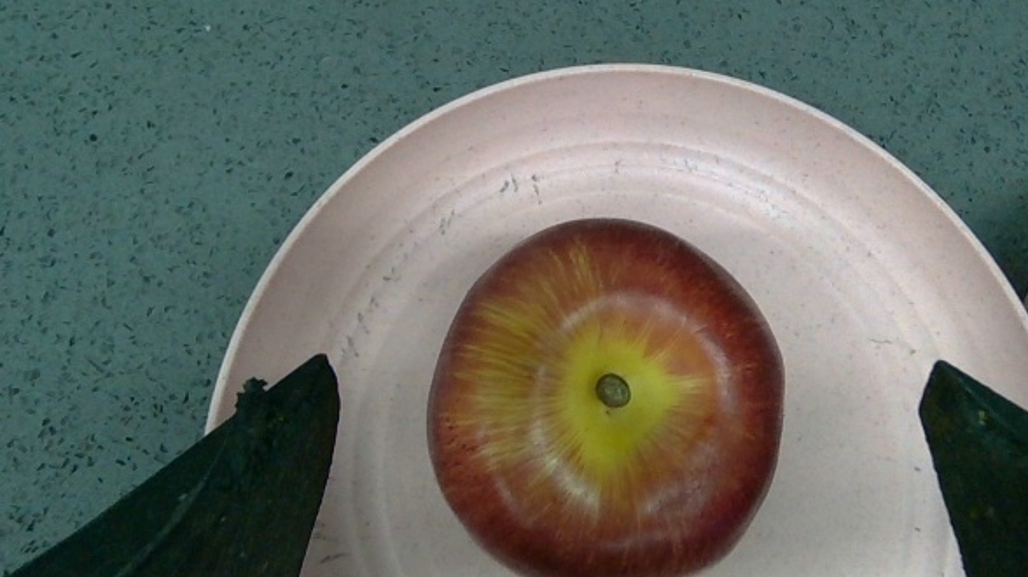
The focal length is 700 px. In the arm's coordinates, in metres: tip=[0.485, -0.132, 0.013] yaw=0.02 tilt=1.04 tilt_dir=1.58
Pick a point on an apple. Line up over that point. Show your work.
Apple: pixel (605, 404)
Spot straight below the gripper: (605, 442)
Gap right in the picture ≈ -0.001 m
Gap up in the picture ≈ 0.007 m
Picture right, in the arm's axes = (cos(yaw), sin(yaw)) = (cos(0.02), sin(0.02)) = (1.000, 0.020)
Picture up, in the arm's axes = (-sin(yaw), cos(yaw)) = (-0.020, 1.000)
Move = gap right × picture right + gap up × picture up = -0.001 × (1.000, 0.020) + 0.007 × (-0.020, 1.000) = (-0.001, 0.007) m
Target = tip + move = (0.485, -0.132) + (-0.001, 0.007) = (0.484, -0.125) m
Length of the move = √((-0.001)² + 0.007²) = 0.007 m
Lined up to begin with (within 0.02 m)? 0.007 < 0.02, so yes
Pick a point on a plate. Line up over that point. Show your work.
Plate: pixel (840, 266)
Spot straight below the gripper: (605, 442)
Gap right in the picture ≈ 0.080 m
Gap up in the picture ≈ 0.072 m
Picture right, in the arm's axes = (cos(yaw), sin(yaw)) = (cos(0.02), sin(0.02)) = (1.000, 0.020)
Picture up, in the arm's axes = (-sin(yaw), cos(yaw)) = (-0.020, 1.000)
Move = gap right × picture right + gap up × picture up = 0.080 × (1.000, 0.020) + 0.072 × (-0.020, 1.000) = (0.079, 0.074) m
Target = tip + move = (0.485, -0.132) + (0.079, 0.074) = (0.564, -0.058) m
Length of the move = √(0.079² + 0.074²) = 0.108 m
Lined up to begin with (within 0.02 m)? 0.108 ≥ 0.02, so no
